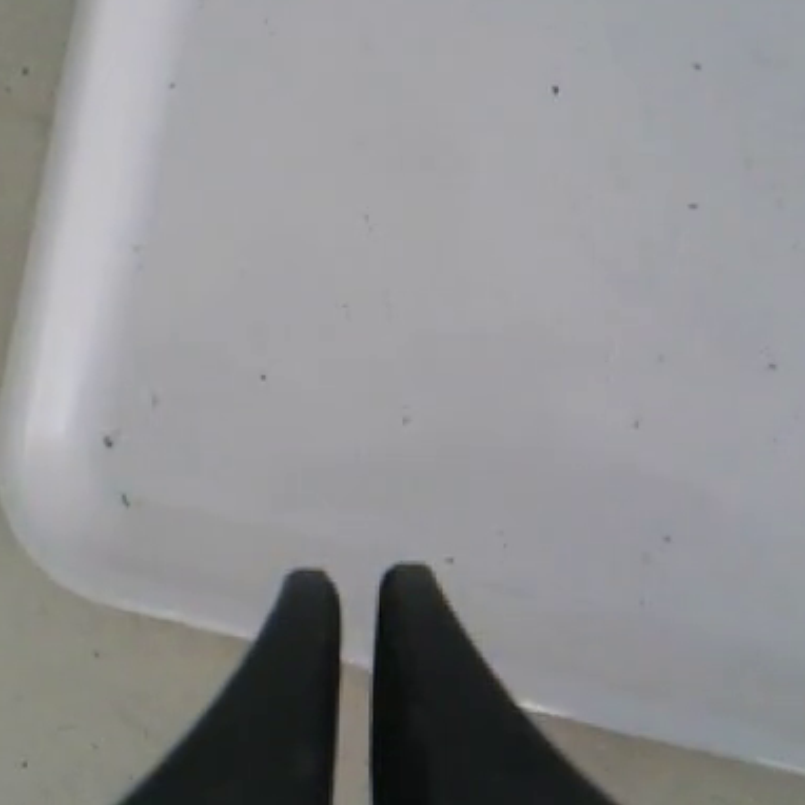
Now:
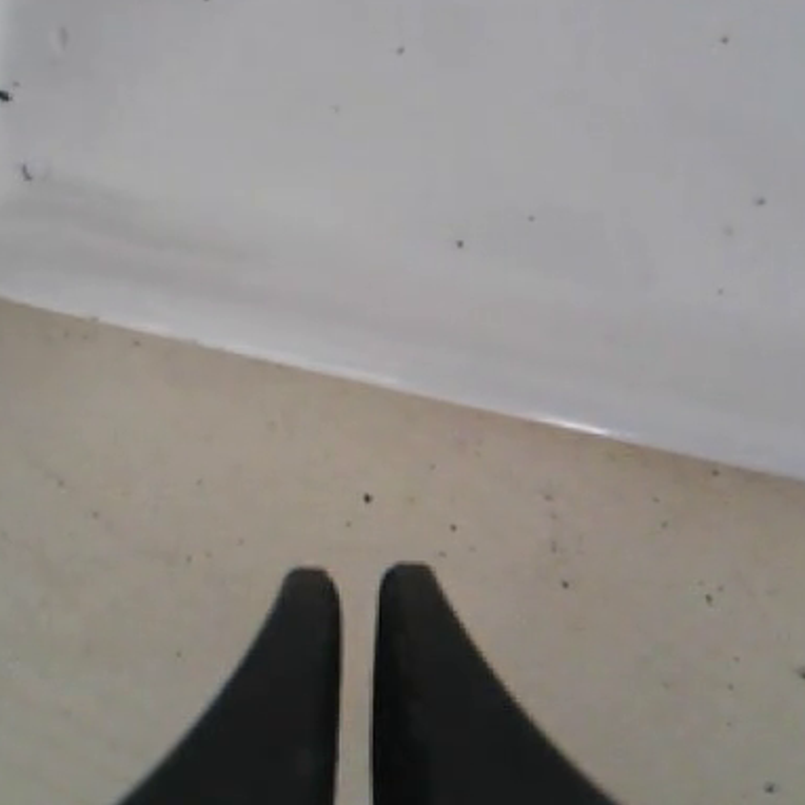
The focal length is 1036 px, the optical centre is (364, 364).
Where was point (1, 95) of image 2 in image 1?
[107, 442]
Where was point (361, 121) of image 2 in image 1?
[378, 473]
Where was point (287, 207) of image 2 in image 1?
[323, 534]
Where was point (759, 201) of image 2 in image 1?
[667, 544]
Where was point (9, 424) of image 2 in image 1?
[108, 692]
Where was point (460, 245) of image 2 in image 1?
[450, 561]
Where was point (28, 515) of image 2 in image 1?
[121, 763]
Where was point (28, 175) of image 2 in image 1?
[127, 503]
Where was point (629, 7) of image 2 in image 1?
[571, 401]
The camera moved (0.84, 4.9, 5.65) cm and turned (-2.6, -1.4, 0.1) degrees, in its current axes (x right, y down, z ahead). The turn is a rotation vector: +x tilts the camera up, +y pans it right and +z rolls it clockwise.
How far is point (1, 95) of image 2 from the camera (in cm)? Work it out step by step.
In image 1: (107, 442)
Lens distortion: small
Corrected for the turn = (107, 442) rotated by (2.6, 1.4, -0.1) degrees = (134, 395)
Parallax in y = 395 - 95 = 300 px
Pixels from centre = 395 - 364 = 31 px
Depth = (focal length × move down - pixels from centre × move ahead) / parallax = (1036 × 4.9 - 31 × 5.65) / 300 = (5076.4 - 175.15) / 300 = 4901.25 / 300 = 16.3 cm
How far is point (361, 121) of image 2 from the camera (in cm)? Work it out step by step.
In image 1: (378, 473)
Lens distortion: small
Corrected for the turn = (378, 473) rotated by (2.6, 1.4, -0.1) degrees = (403, 426)
Parallax in y = 426 - 121 = 305 px
Pixels from centre = 426 - 364 = 62 px
Depth = (focal length × move down - pixels from centre × move ahead) / parallax = (1036 × 4.9 - 62 × 5.65) / 305 = (5076.4 - 350.3) / 305 = 4726.1 / 305 = 15.5 cm
